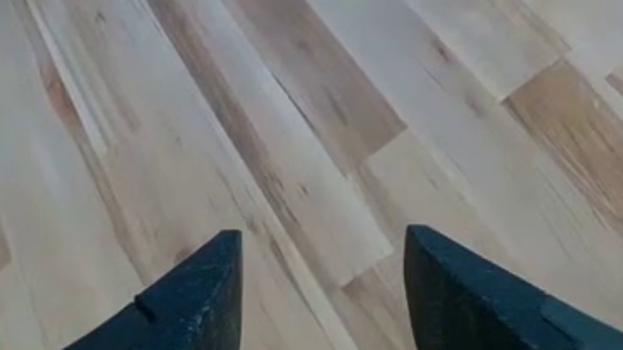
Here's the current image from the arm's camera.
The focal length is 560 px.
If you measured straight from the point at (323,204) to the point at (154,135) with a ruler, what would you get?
0.129 metres.

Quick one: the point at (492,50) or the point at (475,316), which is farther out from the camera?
The point at (492,50).

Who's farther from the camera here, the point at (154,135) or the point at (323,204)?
The point at (154,135).

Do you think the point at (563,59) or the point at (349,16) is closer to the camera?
The point at (563,59).

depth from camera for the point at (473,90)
0.301 metres.

